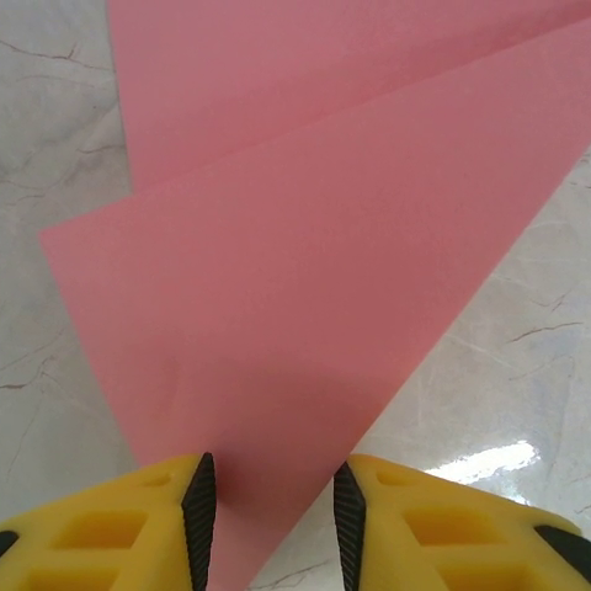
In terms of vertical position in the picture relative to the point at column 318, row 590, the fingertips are further up.
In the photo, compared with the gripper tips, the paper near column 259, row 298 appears higher.
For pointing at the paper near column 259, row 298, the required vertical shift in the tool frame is up.
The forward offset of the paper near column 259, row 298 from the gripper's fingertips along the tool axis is 1.3 in.
